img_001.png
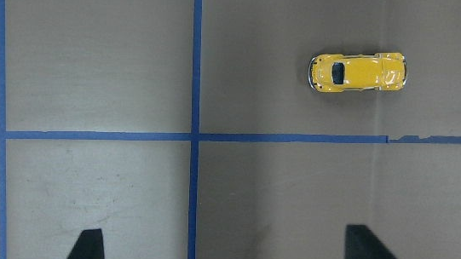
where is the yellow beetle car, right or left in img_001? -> right
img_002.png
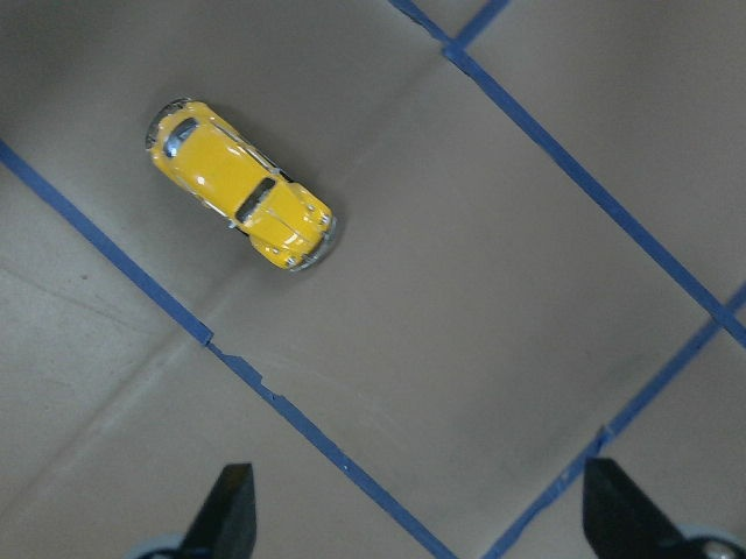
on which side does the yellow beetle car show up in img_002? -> left
